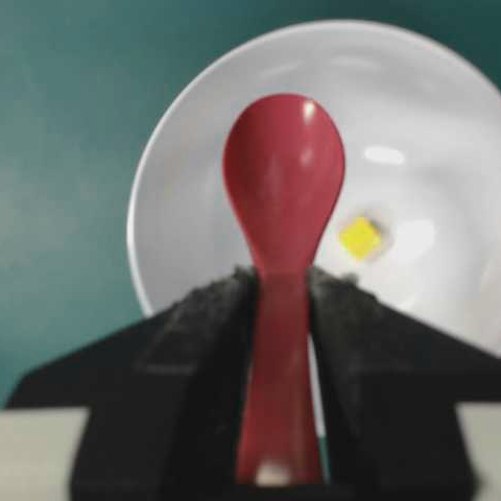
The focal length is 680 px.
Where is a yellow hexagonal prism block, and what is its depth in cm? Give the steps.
Position in the image: (360, 236)
Edges: (348, 224), (376, 252)
Apparent size = √((376 − 348)² + (252 − 224)²) = 40 px
Real size ≈ 1.8 cm
Distance = focal length × real size ÷ apparent size = 680 × 1.8 ÷ 40 = 30.6 cm
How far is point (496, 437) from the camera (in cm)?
7.5
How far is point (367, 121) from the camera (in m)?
0.293
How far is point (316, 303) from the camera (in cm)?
13.3
